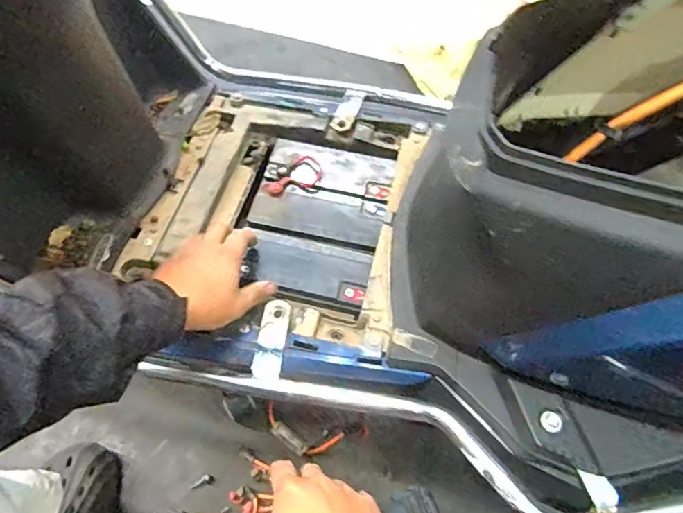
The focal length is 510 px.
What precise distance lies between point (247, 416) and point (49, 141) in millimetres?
505

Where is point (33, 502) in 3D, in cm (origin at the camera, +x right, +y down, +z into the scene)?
(-34.6, 27.6, 57.3)

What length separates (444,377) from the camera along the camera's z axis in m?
0.51

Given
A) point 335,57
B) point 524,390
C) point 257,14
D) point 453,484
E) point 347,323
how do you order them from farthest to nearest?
point 257,14
point 335,57
point 453,484
point 347,323
point 524,390

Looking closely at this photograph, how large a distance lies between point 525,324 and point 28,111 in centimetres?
53.8

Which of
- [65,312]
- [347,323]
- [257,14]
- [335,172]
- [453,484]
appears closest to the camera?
[65,312]

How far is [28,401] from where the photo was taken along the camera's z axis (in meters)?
0.35

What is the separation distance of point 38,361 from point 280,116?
19.13 inches

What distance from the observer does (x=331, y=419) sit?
2.806ft

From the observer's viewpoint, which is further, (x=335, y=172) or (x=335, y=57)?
(x=335, y=57)

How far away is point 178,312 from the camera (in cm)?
44.9

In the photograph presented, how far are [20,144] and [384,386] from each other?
1.521ft

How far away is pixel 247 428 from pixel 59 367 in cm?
50.7

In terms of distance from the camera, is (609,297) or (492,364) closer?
(609,297)

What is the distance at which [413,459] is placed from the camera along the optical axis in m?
0.84

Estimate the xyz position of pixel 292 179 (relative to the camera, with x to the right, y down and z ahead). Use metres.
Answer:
(-0.064, -0.103, 0.673)

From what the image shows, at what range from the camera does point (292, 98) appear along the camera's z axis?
29.20 inches

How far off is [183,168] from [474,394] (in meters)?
0.47

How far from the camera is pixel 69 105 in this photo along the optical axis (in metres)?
0.55

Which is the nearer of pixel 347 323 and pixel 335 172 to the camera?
pixel 347 323

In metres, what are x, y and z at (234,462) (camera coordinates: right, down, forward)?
(-0.170, 0.328, 0.812)

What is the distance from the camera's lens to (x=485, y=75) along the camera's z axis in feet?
1.57

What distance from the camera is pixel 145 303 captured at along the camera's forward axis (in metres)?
0.43
